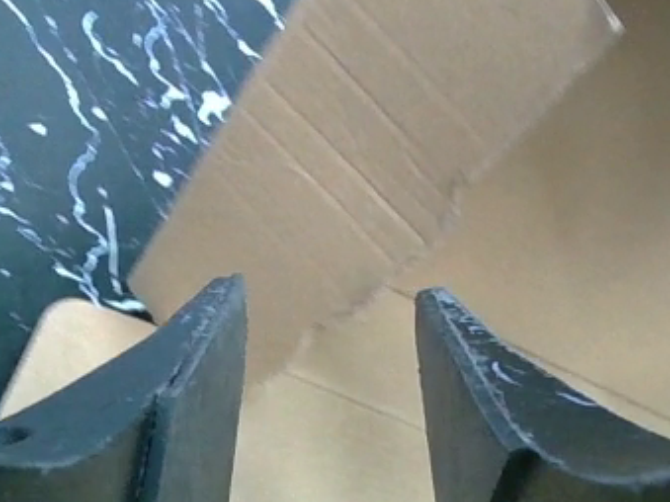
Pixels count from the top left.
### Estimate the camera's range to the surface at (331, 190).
19.6 cm

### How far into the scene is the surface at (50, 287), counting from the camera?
25.2 cm

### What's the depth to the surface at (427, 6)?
16.0 cm

